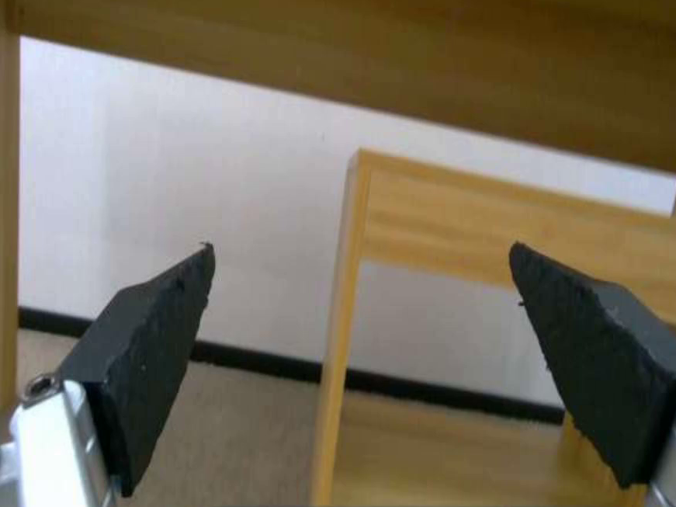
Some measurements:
<question>Tell me how far into the scene point (424, 303) sits, measured from the camera. [cm]</question>
<answer>97.7 cm</answer>
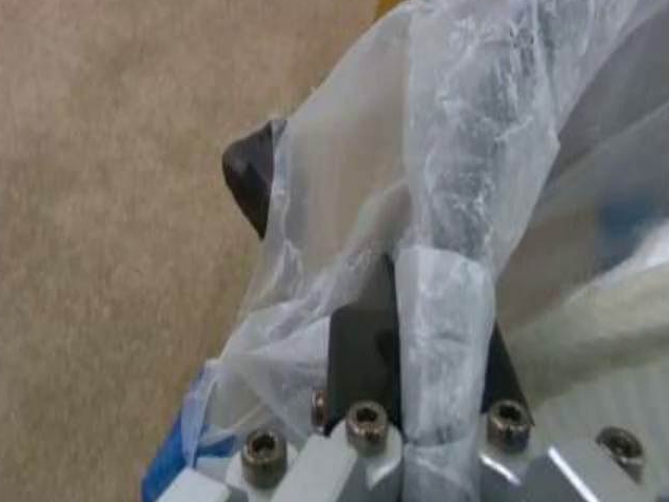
<question>Tell me how far into the scene point (93, 228) sits, measured from the camera. [cm]</question>
<answer>47.2 cm</answer>
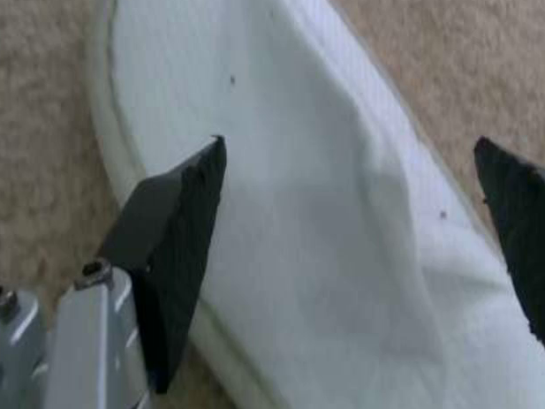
<question>Tell me how far into the scene point (317, 183) sits, measured from the camera. [cm]</question>
<answer>13.7 cm</answer>
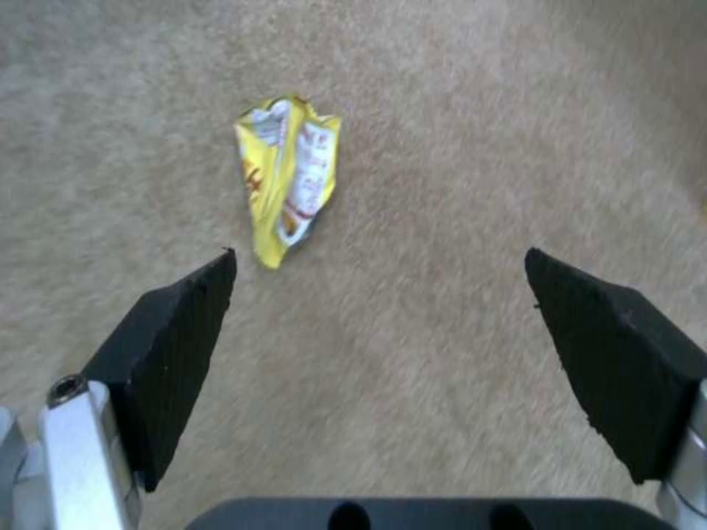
<question>Tell me how far into the scene point (581, 305) sits, measured from the camera. [cm]</question>
<answer>9.6 cm</answer>
